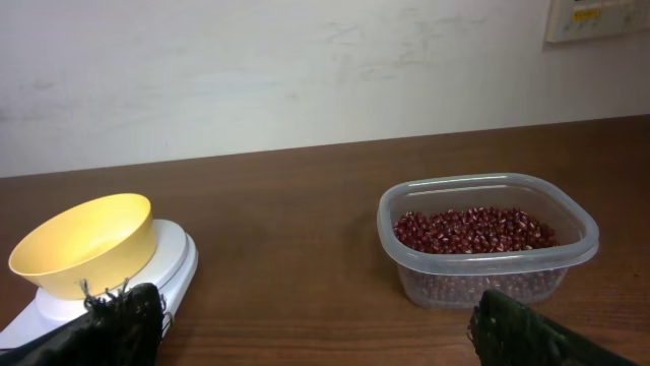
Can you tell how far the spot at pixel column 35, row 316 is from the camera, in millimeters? About 305 millimeters from the camera.
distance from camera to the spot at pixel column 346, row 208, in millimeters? It's roughly 435 millimeters from the lens.
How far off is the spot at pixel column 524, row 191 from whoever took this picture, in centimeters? Estimated at 31.0 centimeters.
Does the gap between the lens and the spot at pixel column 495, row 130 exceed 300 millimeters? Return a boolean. true
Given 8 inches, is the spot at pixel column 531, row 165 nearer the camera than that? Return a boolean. false
